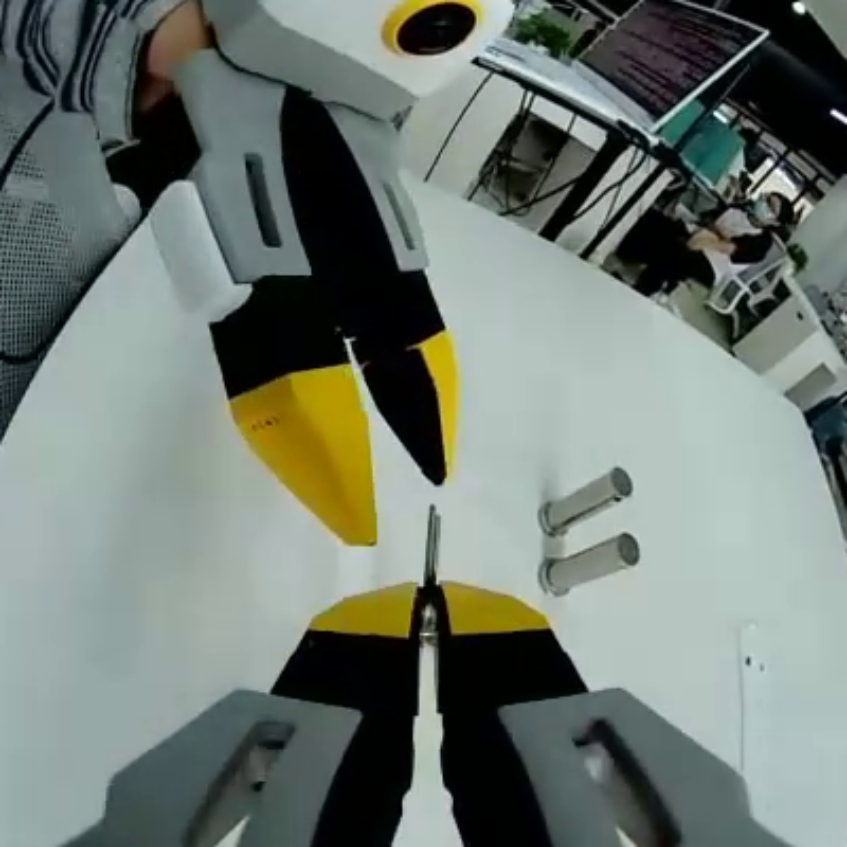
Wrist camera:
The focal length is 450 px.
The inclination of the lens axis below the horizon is 50°.
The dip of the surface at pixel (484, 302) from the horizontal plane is 0°.
